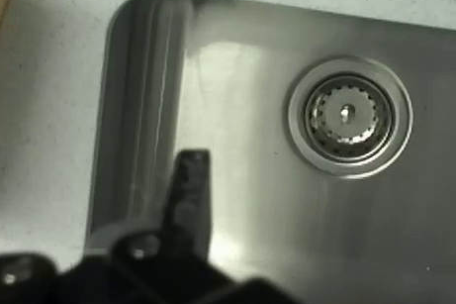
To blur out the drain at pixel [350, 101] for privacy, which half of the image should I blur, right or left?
right

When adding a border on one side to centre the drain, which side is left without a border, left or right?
left

